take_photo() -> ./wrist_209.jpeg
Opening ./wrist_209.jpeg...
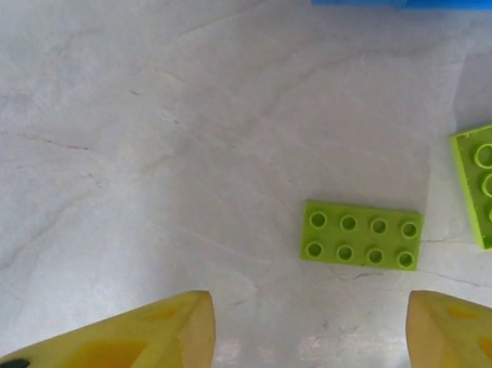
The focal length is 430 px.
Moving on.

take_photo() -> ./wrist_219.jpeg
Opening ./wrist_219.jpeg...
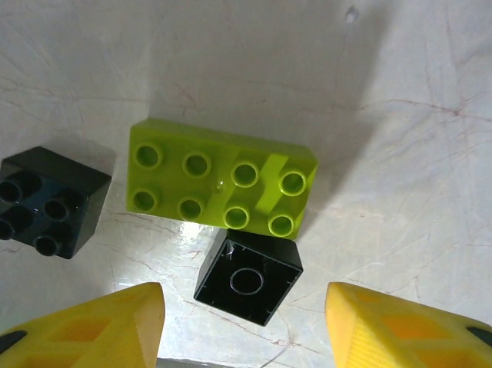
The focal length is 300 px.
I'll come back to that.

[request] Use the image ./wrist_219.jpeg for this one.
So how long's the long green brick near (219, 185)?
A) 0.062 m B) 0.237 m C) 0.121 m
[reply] A)
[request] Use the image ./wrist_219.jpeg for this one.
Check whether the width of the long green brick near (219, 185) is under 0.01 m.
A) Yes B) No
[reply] B)
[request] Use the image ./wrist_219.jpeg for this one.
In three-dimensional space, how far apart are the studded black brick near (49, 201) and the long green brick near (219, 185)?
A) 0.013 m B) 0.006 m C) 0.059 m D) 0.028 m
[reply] C)
